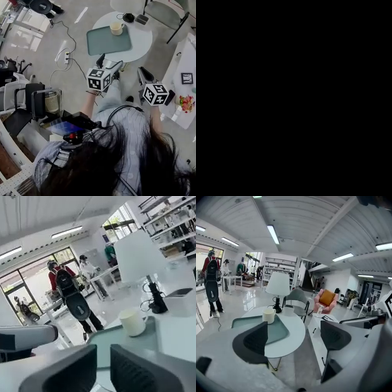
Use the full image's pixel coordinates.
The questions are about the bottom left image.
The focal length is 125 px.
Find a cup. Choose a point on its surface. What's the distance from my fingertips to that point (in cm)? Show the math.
Where the fingertips would meet: at (94, 342), depth: about 10.7 cm
Cup: at (133, 324), depth: about 44.0 cm
Ahead = object depth - fingertip depth = 44.0 - 10.7 = 33.3 cm
Right of the fingertips: about 12.1 cm
Down from the fingertips: about 9.8 cm
Straight-line distance = sqrt(ahead^2 + right^2 + down^2) = sqrt(33.3^2 + 12.1^2 + 9.8^2) = 36.8 cm
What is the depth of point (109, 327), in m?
0.628
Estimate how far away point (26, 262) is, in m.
4.136
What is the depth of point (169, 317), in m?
0.453
